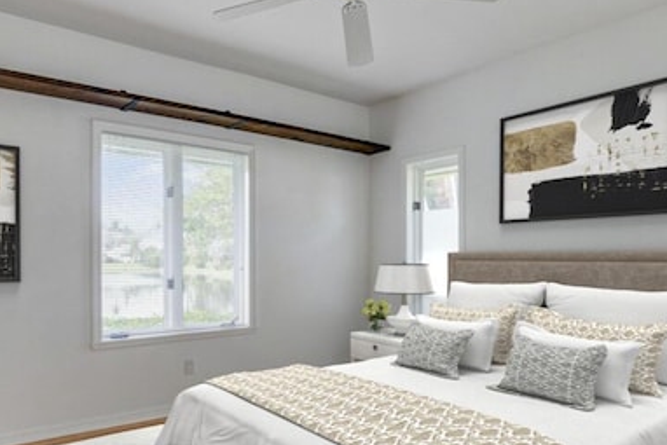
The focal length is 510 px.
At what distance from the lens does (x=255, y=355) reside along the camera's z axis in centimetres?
434

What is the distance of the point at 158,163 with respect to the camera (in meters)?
3.94

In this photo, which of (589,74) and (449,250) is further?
(449,250)

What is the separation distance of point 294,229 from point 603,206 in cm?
245

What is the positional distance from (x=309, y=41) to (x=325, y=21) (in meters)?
0.32

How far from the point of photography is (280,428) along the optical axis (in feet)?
6.48

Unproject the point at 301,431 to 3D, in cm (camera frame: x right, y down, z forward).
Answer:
(-13, 82, 193)

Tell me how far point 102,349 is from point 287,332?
163 centimetres

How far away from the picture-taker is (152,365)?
376cm

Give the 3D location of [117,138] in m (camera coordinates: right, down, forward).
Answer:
(-1.61, -0.61, 3.74)

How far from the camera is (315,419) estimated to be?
6.57ft

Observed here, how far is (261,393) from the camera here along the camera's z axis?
2.36m

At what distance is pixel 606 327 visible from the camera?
9.14ft

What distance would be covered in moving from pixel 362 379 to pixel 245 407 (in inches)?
26.8

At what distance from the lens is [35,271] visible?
3.28 metres

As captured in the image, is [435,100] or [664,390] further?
[435,100]

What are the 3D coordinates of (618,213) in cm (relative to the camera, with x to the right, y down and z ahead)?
(184, -4, 344)

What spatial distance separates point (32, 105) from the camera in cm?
334

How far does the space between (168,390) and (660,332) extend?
3.27m

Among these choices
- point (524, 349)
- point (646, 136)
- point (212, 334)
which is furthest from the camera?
point (212, 334)

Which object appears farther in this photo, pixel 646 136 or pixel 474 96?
pixel 474 96

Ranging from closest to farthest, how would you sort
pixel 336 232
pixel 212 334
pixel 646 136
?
pixel 646 136
pixel 212 334
pixel 336 232

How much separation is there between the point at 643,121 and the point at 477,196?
1251mm
